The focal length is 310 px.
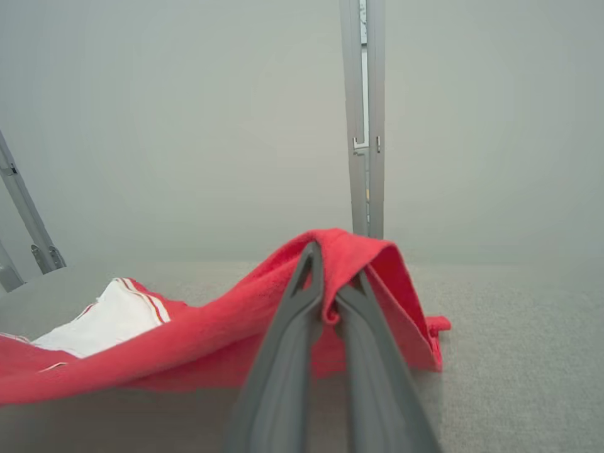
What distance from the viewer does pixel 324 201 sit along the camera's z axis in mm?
731

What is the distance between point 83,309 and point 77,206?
637 mm

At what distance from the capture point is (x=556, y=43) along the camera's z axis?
1.636 feet

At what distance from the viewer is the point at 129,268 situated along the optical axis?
53.3cm

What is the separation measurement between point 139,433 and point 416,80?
0.660 metres

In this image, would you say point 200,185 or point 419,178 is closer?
point 419,178

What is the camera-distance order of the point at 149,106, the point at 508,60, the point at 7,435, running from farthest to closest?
the point at 149,106
the point at 508,60
the point at 7,435

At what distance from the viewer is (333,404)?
24.7cm

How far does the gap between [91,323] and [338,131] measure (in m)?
0.538

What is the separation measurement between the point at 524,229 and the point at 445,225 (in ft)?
0.540

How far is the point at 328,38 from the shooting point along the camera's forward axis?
0.590m

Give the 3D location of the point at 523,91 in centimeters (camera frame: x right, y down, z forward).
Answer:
(40.9, -25.0, 54.3)

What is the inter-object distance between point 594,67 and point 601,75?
0.062 ft

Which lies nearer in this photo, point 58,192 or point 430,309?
point 430,309

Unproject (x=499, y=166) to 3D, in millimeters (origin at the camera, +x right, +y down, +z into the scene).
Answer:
(402, -122, 606)

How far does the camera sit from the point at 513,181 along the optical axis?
61.1 cm

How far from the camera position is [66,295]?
472 millimetres

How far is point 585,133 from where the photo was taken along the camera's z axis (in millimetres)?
541

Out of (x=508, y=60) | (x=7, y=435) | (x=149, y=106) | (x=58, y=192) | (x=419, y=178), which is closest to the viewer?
(x=7, y=435)

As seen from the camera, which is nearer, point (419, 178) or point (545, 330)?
point (545, 330)

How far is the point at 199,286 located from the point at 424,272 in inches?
12.42

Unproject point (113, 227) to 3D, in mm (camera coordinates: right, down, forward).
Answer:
(-551, 3, 927)

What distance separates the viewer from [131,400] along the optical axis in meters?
0.281
